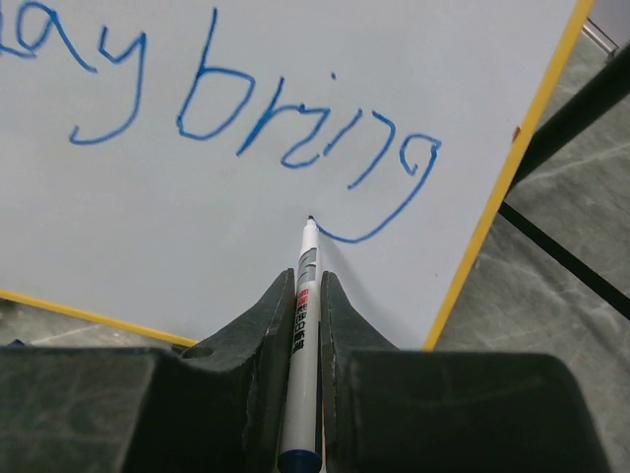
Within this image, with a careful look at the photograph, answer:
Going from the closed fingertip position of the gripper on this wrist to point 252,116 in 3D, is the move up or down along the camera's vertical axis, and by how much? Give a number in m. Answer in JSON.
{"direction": "up", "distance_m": 0.076}

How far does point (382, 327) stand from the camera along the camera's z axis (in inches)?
9.11

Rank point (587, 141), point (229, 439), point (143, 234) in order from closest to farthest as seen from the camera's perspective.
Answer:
point (229, 439), point (143, 234), point (587, 141)

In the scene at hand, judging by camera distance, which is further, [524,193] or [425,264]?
[524,193]

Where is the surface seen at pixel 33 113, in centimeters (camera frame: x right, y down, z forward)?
(-15.0, -6.3, 19.8)

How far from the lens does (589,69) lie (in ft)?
1.25

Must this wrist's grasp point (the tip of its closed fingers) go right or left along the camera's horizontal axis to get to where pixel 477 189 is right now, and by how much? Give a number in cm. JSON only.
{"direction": "right", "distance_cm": 8.1}

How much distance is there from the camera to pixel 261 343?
0.08m

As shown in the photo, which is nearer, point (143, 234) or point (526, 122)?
point (526, 122)

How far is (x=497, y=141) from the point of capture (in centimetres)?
17.8

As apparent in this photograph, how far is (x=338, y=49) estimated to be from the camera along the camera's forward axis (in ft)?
0.56

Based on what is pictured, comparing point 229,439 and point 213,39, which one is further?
point 213,39

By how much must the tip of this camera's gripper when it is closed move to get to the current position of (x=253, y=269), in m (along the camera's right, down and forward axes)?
(-0.035, 0.002, 0.075)

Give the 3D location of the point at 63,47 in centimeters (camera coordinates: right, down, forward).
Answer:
(-12.4, -8.9, 18.3)

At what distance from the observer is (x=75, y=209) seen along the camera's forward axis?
220mm

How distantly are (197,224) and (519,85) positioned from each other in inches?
6.83

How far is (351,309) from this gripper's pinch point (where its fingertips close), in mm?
44

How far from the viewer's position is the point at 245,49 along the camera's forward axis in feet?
0.57

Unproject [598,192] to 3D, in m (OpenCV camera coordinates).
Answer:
(0.243, -0.037, 0.338)

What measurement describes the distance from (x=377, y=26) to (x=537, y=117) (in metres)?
0.08

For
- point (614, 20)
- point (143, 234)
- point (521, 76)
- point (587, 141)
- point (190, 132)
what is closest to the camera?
point (521, 76)

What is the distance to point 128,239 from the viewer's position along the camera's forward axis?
0.740 feet

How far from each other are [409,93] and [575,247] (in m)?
0.24

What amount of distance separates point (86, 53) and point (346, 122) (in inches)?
5.06

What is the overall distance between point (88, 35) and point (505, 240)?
31.1 cm

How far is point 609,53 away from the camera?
15.51 inches

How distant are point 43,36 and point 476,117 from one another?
0.21 metres
